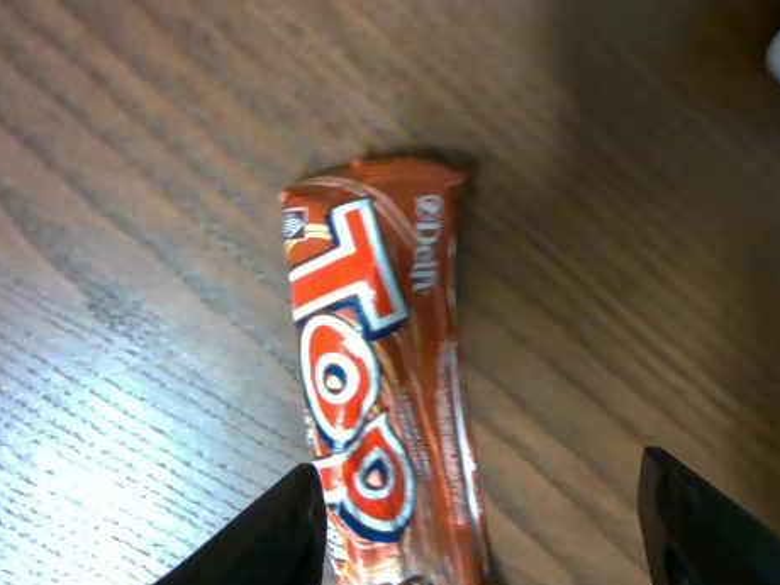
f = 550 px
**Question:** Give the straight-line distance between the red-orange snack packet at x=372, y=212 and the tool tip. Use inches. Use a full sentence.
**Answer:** The straight-line distance between the gripper tips and the red-orange snack packet at x=372, y=212 is 2.9 in.

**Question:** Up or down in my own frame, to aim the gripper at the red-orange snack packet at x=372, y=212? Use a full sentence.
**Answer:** In the gripper's frame, the vertical direction toward the red-orange snack packet at x=372, y=212 is up.

